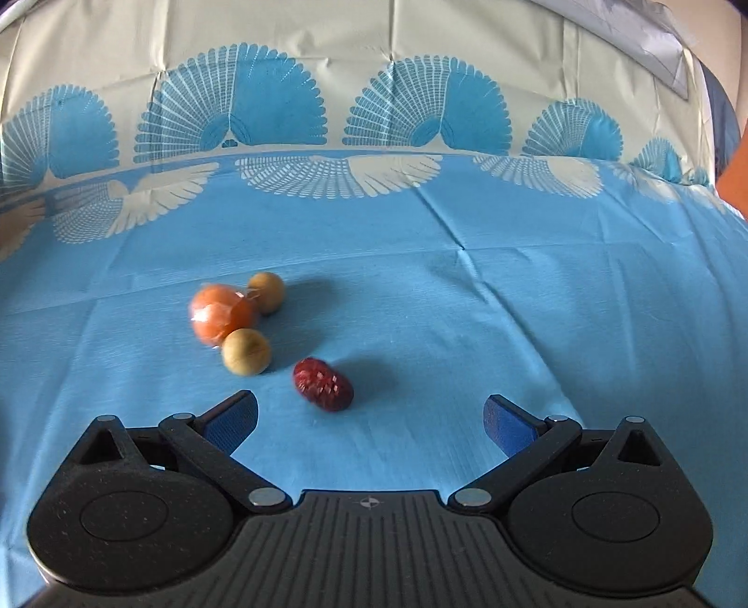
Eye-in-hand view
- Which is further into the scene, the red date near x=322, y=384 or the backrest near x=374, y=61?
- From the camera's viewpoint, the farther of the red date near x=322, y=384 and the backrest near x=374, y=61 is the backrest.
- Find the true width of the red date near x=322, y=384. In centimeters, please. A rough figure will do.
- The breadth of the red date near x=322, y=384 is about 2 cm.
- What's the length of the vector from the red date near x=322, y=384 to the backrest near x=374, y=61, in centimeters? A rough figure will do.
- The red date near x=322, y=384 and the backrest near x=374, y=61 are 44 cm apart.
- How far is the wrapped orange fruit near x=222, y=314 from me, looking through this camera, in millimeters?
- The wrapped orange fruit near x=222, y=314 lies at roughly 181 mm from the camera.
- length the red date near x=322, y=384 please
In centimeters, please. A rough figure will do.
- Based on the photo, the length of the red date near x=322, y=384 is estimated at 3 cm.
